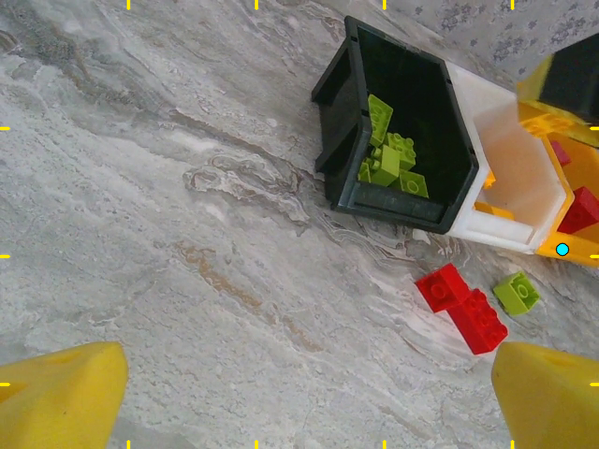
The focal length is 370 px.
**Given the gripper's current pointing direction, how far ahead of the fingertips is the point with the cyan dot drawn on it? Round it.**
0.28m

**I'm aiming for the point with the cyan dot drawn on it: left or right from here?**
right

